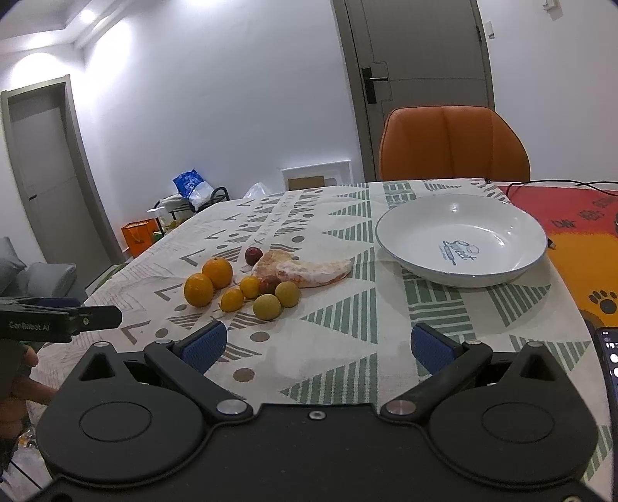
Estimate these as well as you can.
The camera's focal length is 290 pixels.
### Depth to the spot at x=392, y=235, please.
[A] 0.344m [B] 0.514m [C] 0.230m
A

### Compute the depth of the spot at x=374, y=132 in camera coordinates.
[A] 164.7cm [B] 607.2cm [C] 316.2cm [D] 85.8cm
A

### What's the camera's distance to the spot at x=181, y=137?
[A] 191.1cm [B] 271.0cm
A

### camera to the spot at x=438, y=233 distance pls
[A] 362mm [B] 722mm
A

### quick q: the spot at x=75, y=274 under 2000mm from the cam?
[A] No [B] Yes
B

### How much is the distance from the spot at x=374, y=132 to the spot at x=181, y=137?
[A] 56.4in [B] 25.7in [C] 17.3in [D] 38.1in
A

